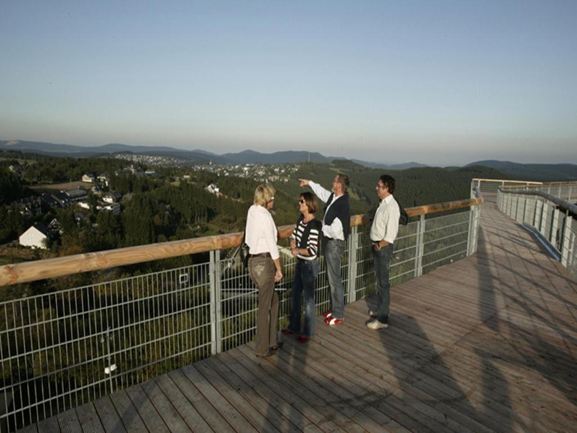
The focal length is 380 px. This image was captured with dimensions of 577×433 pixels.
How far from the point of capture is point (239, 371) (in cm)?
325

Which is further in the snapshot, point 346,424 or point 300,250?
point 300,250

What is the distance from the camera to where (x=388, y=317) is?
4.30 metres

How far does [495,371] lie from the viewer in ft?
10.9

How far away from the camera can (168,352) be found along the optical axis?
3.60 meters

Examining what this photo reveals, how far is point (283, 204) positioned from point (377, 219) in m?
57.7

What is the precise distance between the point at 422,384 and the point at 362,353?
64 cm

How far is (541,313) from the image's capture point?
186 inches

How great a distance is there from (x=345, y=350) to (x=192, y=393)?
1496 mm

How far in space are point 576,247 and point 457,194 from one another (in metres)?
58.3

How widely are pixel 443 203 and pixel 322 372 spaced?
3.97 m

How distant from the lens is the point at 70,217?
67.6m

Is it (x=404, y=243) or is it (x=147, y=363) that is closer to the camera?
(x=147, y=363)

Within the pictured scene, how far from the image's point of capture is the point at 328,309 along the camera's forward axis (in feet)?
15.2

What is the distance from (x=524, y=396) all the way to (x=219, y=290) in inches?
103

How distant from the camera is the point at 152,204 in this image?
74.5 meters

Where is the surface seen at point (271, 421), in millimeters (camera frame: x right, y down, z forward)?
(-118, 1409, 2592)

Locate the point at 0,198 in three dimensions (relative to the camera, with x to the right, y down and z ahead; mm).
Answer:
(-53441, -3298, 70000)

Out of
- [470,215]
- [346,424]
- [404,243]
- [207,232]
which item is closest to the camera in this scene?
[346,424]

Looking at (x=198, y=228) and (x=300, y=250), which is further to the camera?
(x=198, y=228)

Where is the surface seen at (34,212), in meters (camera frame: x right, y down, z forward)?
(-48.95, -0.70, 72.50)

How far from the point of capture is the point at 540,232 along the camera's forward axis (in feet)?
34.9

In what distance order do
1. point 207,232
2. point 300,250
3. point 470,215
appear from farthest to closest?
point 207,232 > point 470,215 > point 300,250
